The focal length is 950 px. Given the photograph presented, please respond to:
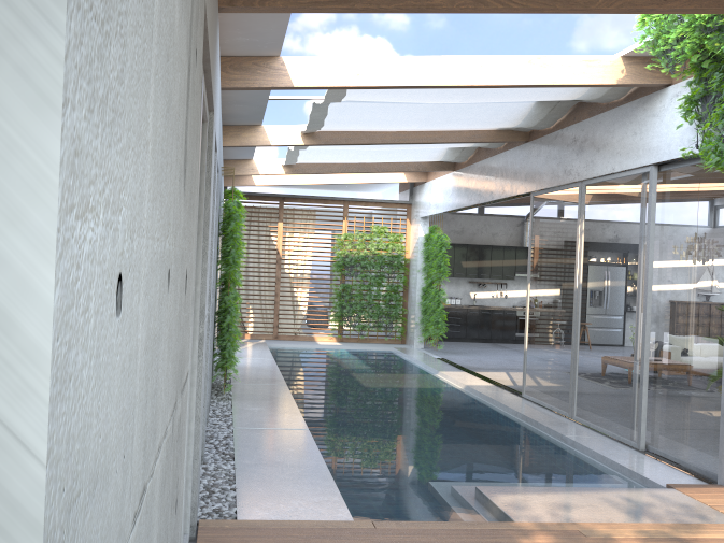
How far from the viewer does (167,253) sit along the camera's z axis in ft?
5.71

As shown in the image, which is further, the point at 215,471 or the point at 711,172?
the point at 711,172

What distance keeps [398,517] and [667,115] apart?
466cm

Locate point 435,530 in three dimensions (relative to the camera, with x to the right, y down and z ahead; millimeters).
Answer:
(451, 1598, 5883)

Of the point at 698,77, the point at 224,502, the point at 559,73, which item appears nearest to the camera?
the point at 224,502

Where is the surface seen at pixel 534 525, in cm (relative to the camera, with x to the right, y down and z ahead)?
(110, 163, 612)

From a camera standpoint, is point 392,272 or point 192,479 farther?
point 392,272

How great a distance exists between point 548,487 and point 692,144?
129 inches

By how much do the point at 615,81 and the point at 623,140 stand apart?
1193 mm

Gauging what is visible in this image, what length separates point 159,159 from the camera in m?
1.45

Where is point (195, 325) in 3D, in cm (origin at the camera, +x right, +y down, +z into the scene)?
(-96, 31, 546)

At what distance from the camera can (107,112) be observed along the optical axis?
818mm

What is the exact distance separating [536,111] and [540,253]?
188cm

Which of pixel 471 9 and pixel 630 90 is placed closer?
pixel 471 9

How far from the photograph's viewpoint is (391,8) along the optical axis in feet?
18.9

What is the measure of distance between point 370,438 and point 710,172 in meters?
4.05

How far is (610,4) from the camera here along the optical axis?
5.94 metres

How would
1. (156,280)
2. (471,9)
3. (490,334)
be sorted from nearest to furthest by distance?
1. (156,280)
2. (471,9)
3. (490,334)

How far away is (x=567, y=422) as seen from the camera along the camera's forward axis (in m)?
10.7

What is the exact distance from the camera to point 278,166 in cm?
1668

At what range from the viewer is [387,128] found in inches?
471

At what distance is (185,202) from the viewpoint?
2.39m

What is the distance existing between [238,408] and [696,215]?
5.22m
